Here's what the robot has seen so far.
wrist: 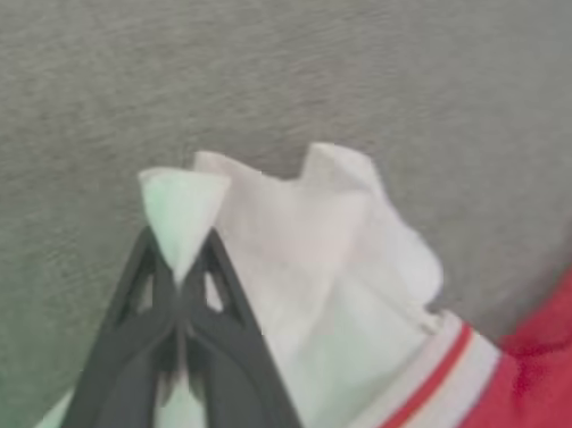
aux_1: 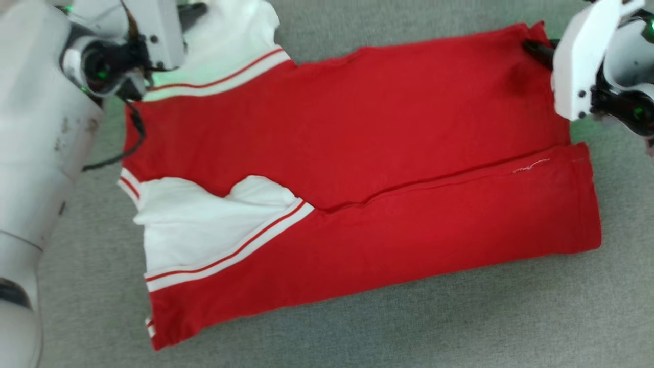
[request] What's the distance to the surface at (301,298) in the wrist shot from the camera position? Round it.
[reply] 16 cm
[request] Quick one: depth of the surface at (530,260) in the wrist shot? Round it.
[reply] 23 cm
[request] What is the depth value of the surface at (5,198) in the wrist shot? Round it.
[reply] 13 cm
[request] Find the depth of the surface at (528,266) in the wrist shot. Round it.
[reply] 23 cm
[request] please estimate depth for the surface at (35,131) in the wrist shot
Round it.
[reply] 14 cm
